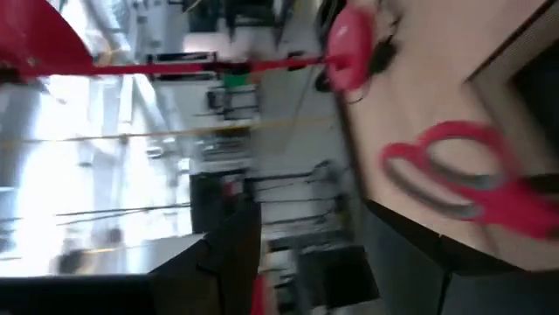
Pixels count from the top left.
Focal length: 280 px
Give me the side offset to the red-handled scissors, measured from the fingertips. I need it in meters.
Should be 0.114 metres to the right.
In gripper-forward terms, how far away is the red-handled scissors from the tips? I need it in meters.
About 0.039 metres along the axis.
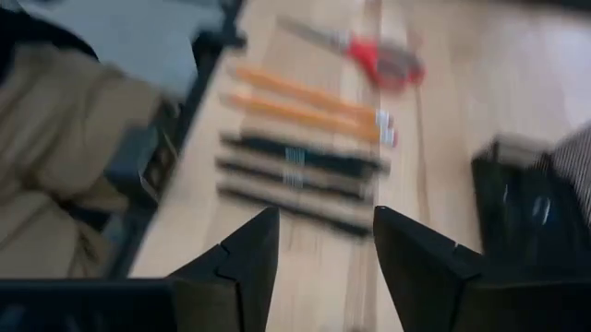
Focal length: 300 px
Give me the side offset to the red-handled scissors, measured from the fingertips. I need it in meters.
Should be 0.099 metres to the right.
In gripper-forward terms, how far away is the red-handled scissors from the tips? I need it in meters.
About 0.273 metres along the axis.
